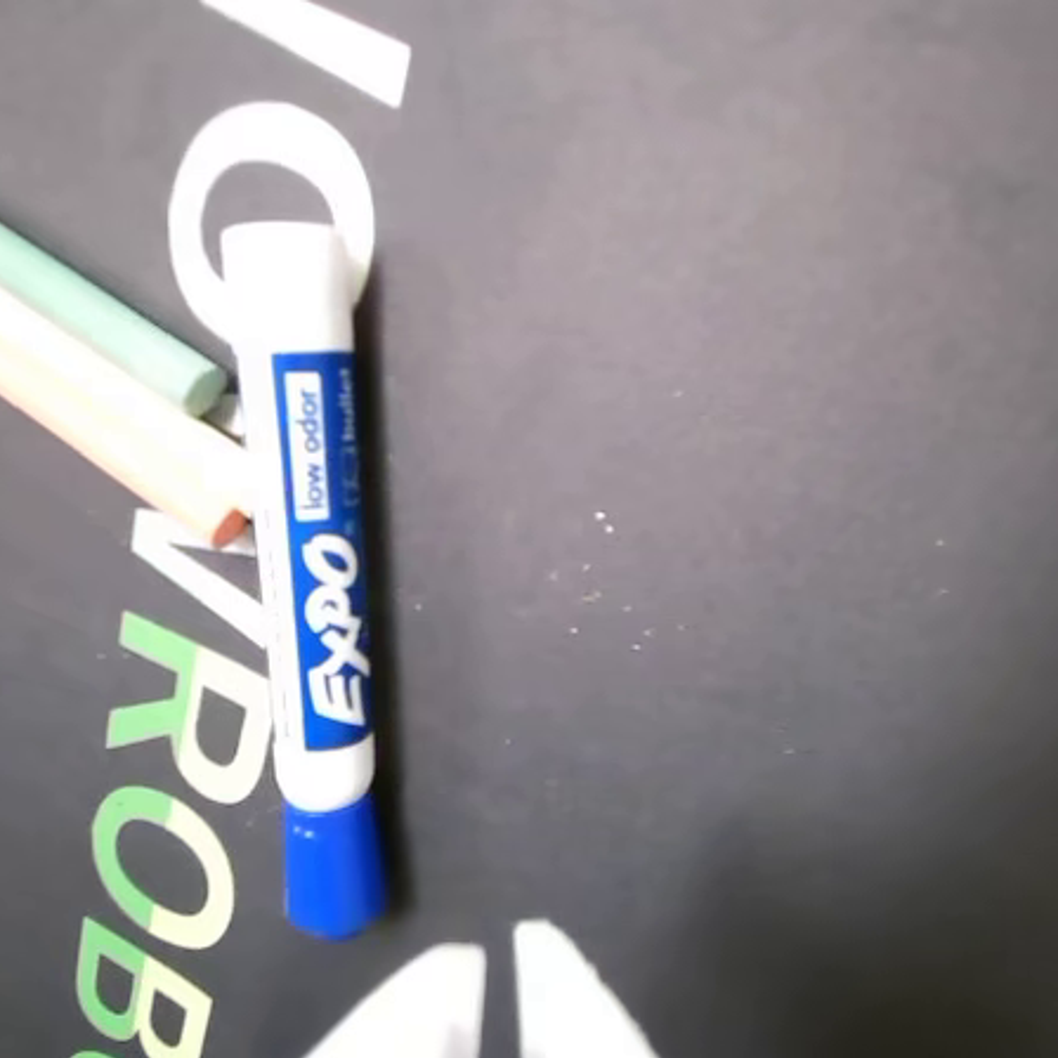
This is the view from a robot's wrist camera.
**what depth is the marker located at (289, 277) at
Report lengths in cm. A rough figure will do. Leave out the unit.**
12

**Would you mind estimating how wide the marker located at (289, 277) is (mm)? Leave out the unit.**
15

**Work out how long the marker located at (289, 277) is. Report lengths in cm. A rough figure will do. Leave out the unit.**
12

